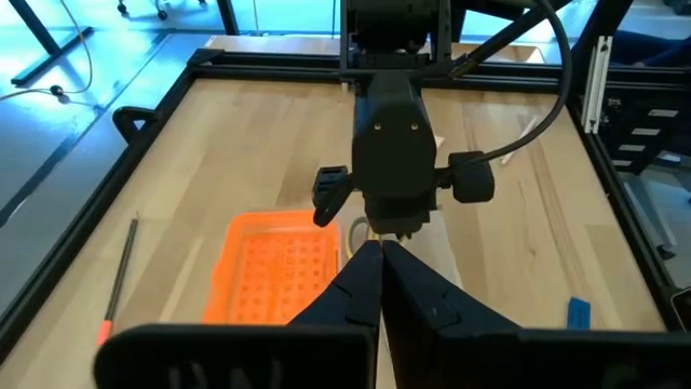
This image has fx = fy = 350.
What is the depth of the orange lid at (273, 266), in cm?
40.2
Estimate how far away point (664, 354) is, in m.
0.034
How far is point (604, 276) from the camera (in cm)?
41.8
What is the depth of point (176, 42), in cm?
265.9
